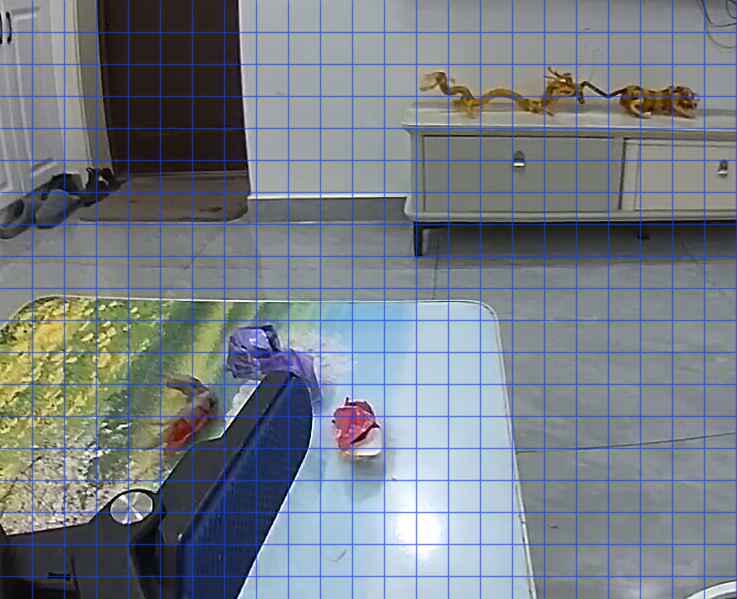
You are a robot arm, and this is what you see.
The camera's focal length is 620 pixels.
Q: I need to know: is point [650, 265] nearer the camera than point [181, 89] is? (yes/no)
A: Yes
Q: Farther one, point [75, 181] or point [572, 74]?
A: Point [75, 181]
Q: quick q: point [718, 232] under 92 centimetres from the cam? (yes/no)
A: No
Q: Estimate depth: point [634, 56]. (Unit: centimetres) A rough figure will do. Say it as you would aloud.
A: One hundred seventy-five centimetres
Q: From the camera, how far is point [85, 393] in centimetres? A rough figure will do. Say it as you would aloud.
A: Fifty-five centimetres
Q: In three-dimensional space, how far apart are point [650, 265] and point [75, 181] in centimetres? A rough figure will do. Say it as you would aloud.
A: Two hundred forty-four centimetres
